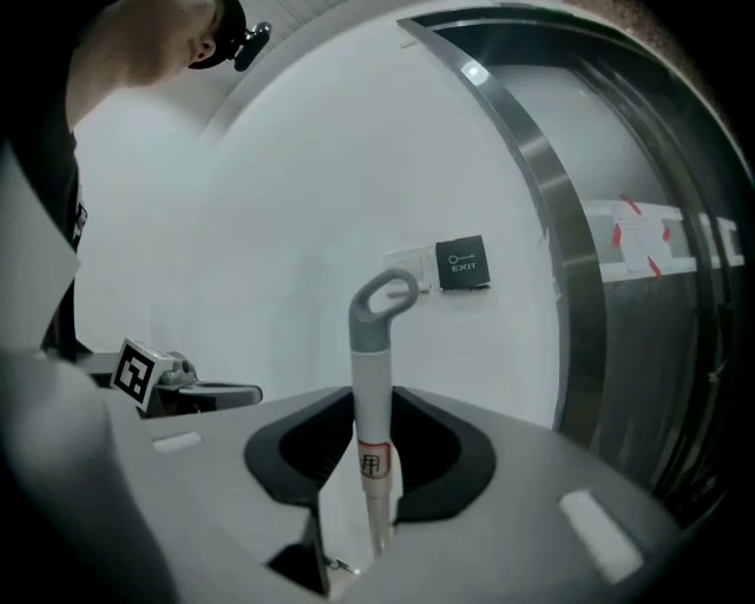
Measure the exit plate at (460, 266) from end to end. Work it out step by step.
Real size ≈ 8.9 cm
Edges: (436, 268), (487, 260)
Apparent size = √((487 − 436)² + (268 − 260)²) = 52 px
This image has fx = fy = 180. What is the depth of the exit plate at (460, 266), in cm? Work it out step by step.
Distance = focal length × real size / apparent size = 180 × 8.9 / 52 = 30.8 cm
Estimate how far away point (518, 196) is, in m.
0.249
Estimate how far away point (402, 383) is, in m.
0.323
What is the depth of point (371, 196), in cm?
38.3
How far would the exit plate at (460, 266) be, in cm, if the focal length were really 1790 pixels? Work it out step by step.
Distance = focal length × real size / apparent size = 1790 × 8.9 / 52 = 306.4 cm
